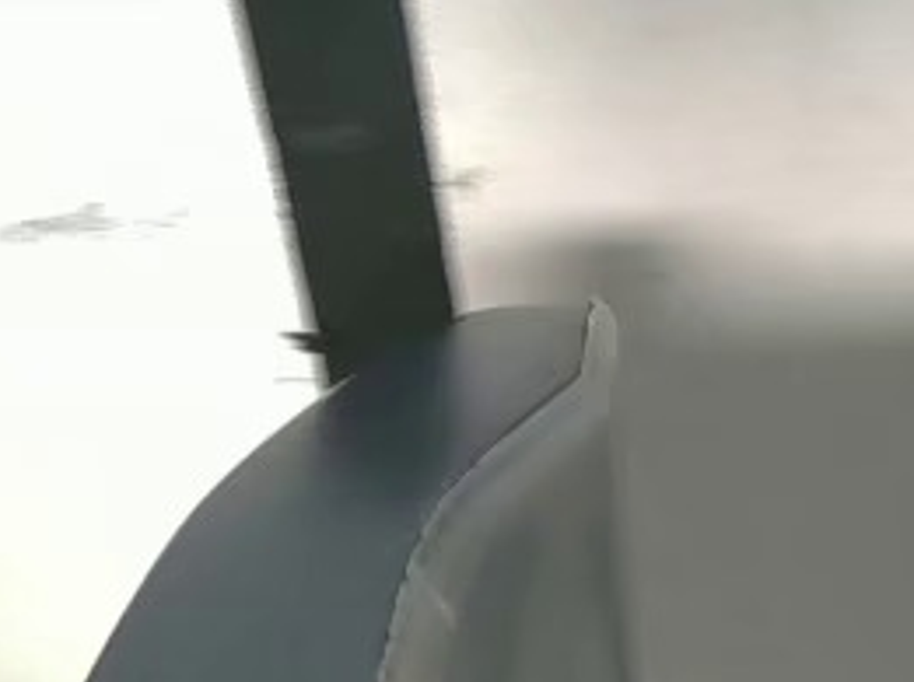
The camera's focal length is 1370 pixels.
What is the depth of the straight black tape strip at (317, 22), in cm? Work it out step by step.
True size ≈ 1.9 cm
Opposite edges: (245, 37), (403, 5)
Size in the image = √((403 − 245)² + (37 − 5)²) = 161 px
Depth = focal length × true size ÷ size in the image = 1370 × 1.9 ÷ 161 = 16.2 cm
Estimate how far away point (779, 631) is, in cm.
20.2
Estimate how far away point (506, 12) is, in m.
0.154
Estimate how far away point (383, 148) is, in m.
0.163
